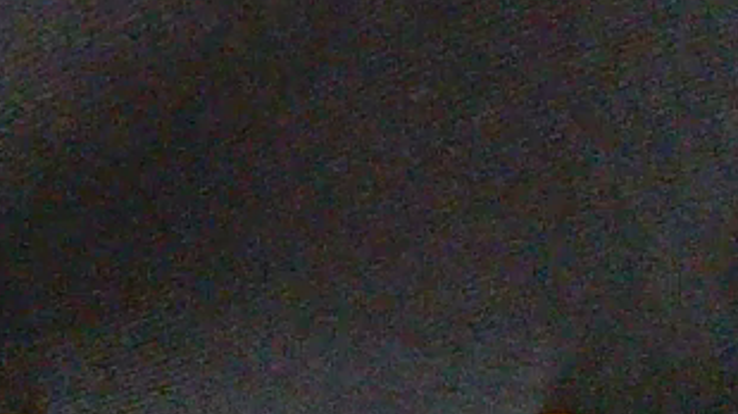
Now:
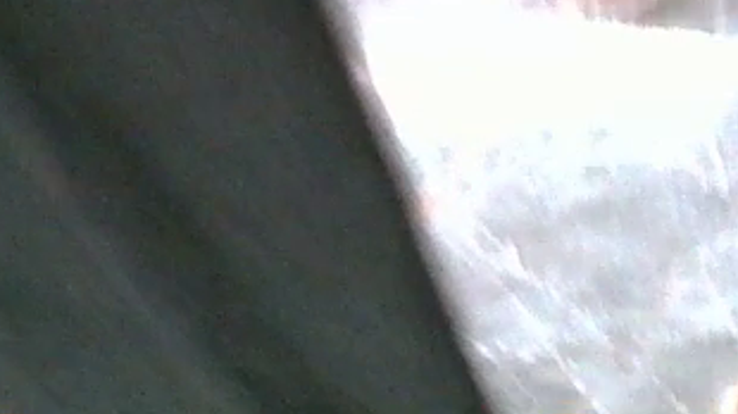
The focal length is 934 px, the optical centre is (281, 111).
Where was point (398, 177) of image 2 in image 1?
out of view
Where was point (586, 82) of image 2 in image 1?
out of view
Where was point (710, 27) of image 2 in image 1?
out of view
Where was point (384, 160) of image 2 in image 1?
out of view
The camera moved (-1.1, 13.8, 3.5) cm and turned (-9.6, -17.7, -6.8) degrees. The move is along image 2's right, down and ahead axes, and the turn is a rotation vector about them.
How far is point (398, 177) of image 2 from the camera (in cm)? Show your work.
Same point in image 1: out of view, so can't triangulate
Estimated depth ≈ 15.1 cm
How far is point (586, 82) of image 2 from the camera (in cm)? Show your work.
Same point in image 1: out of view, so can't triangulate
Estimated depth ≈ 13.3 cm
